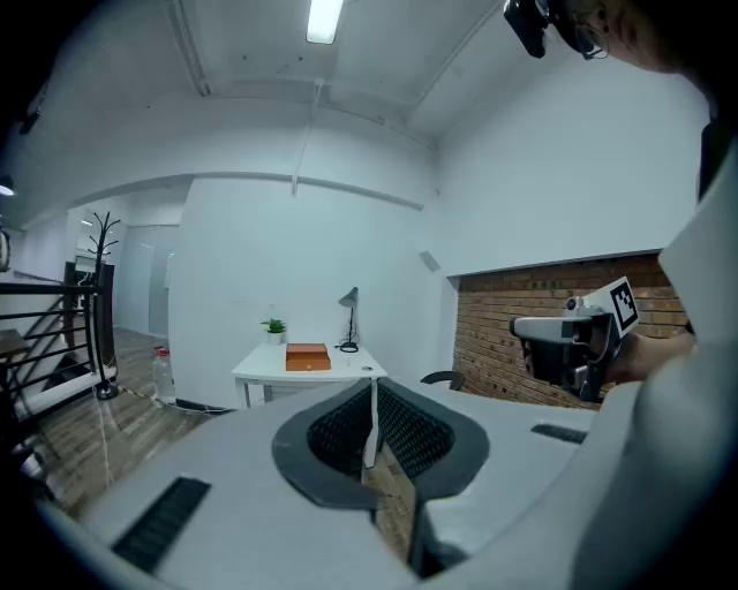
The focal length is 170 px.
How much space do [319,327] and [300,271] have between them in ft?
1.624

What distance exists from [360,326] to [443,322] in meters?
0.785

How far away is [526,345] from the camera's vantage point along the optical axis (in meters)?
0.186

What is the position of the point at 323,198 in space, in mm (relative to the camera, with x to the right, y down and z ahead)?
(-423, -848, 1420)

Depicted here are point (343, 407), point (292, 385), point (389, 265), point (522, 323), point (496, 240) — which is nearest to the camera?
point (343, 407)

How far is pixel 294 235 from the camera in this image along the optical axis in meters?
1.349

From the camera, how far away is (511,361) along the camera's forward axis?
1.005m

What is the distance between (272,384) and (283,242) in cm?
107.5

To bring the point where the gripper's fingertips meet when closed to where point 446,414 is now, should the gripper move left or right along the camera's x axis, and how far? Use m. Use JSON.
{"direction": "right", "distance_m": 0.023}

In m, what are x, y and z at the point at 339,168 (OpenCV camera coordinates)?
(-0.289, -1.159, 1.405)

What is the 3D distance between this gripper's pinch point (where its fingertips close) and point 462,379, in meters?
1.278

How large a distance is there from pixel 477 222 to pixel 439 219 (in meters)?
0.540

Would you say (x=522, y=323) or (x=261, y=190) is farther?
(x=261, y=190)

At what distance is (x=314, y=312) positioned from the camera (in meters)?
1.394

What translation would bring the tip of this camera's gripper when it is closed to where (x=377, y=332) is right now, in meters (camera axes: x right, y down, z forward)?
(0.055, 0.301, 1.439)

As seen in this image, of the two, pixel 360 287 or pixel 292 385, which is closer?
pixel 292 385

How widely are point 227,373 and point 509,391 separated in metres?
2.222

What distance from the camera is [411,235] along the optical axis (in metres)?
1.668

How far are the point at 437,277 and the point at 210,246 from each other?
2088mm

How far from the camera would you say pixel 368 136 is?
1.485m

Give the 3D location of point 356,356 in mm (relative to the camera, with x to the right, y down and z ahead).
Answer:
(-97, 446, 1179)

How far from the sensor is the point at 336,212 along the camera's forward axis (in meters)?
1.452

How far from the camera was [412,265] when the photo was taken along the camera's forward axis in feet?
5.460

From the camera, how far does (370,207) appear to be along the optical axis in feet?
5.085

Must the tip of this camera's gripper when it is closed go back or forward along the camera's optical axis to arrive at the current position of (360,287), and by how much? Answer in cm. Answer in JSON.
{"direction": "forward", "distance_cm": 139.7}

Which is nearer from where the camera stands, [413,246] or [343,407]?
[343,407]

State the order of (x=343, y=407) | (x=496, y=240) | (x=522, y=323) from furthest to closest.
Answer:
(x=496, y=240)
(x=522, y=323)
(x=343, y=407)
